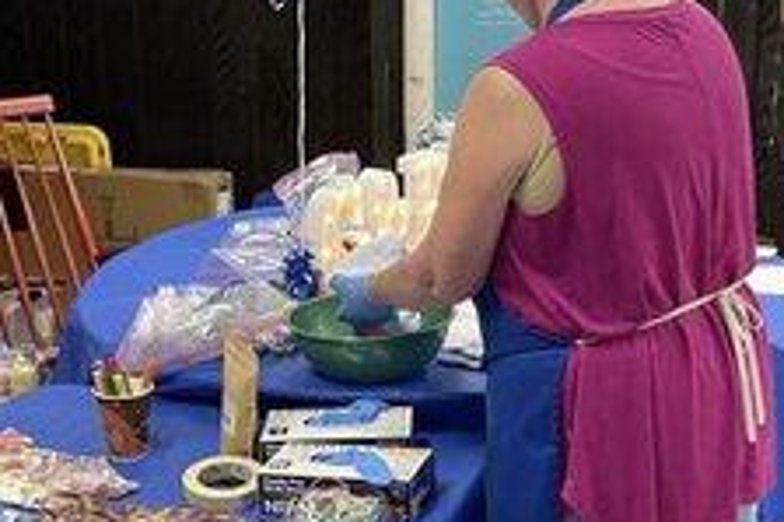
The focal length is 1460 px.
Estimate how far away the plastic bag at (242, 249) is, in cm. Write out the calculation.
Opposite edges: (209, 249), (291, 249)
Physical span ≈ 15.7 cm
Span in the image = 291 - 209 = 82 px
Distance from the camera = focal length × physical span / span in the image = 1460 × 15.7 / 82 = 279.5 cm
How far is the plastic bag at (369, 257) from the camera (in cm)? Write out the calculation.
Opposite edges: (334, 273), (401, 240)
Physical span ≈ 12.0 cm
Span in the image = √((401 - 334)² + (273 - 240)²) = 75 px
Distance from the camera = focal length × physical span / span in the image = 1460 × 12.0 / 75 = 233.6 cm
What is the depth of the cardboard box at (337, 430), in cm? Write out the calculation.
Opposite edges: (261, 431), (414, 420)
Physical span ≈ 21.0 cm
Span in the image = √((414 - 261)² + (431 - 420)²) = 153 px
Distance from the camera = focal length × physical span / span in the image = 1460 × 21.0 / 153 = 200.4 cm
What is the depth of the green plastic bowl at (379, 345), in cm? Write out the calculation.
Opposite edges: (290, 328), (440, 349)
Physical span ≈ 22.6 cm
Span in the image = √((440 - 290)² + (349 - 328)²) = 151 px
Distance from the camera = focal length × physical span / span in the image = 1460 × 22.6 / 151 = 218.5 cm
